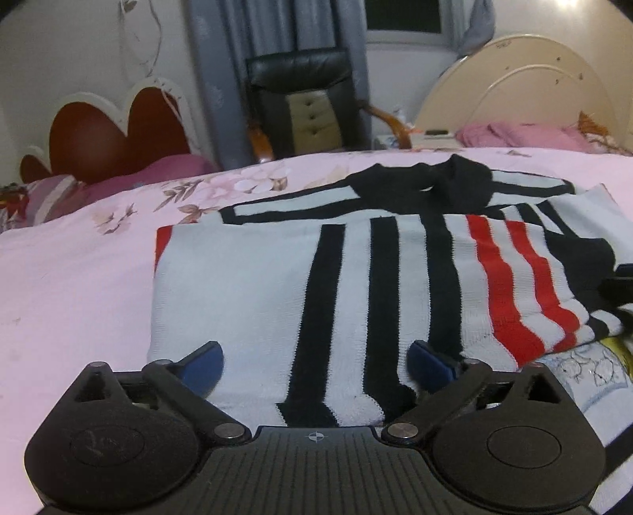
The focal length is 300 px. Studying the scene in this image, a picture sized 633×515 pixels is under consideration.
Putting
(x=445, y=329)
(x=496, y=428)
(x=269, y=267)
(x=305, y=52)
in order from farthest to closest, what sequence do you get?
(x=305, y=52)
(x=269, y=267)
(x=445, y=329)
(x=496, y=428)

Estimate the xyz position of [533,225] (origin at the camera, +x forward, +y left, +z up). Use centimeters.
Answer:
(19.4, -17.7, 4.3)

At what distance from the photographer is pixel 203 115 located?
4.145 ft

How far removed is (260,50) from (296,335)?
53.49 inches

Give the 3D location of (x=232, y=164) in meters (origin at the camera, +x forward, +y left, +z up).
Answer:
(1.378, 0.420, 0.568)

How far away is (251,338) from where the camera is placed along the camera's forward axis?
15.9 cm

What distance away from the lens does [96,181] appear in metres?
1.32

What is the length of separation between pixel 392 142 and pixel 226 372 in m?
1.43

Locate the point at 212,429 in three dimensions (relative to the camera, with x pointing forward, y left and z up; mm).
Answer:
(64, 26, -37)

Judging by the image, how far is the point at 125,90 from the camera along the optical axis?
3.527 feet

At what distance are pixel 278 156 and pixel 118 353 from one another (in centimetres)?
111.2

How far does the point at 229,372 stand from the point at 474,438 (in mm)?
122

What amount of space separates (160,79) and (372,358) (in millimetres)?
1610

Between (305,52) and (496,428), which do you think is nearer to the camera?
(496,428)

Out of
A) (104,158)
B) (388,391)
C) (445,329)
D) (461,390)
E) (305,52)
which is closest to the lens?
(461,390)

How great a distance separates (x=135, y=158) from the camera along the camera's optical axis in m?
1.30

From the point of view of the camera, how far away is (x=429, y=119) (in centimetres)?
136.4

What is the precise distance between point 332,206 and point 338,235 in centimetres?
5.2

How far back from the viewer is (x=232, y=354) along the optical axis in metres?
0.15

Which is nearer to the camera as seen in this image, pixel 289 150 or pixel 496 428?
pixel 496 428

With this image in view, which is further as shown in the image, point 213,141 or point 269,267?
point 213,141

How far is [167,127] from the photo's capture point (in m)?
1.25

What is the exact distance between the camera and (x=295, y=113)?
108.1 cm
